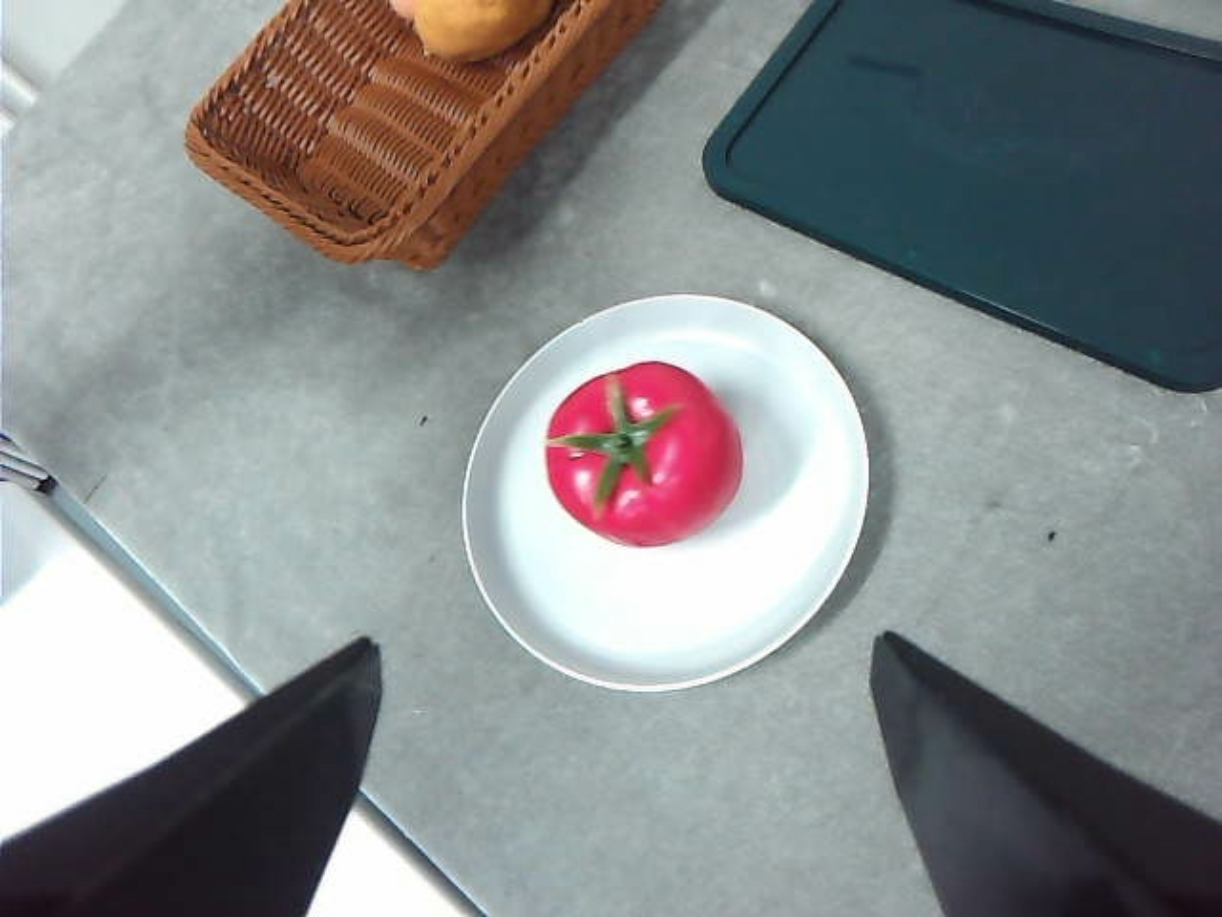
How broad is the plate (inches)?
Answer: 7.3 inches.
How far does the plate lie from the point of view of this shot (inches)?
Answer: 14.4 inches.
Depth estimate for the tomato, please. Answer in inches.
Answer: 13.6 inches.
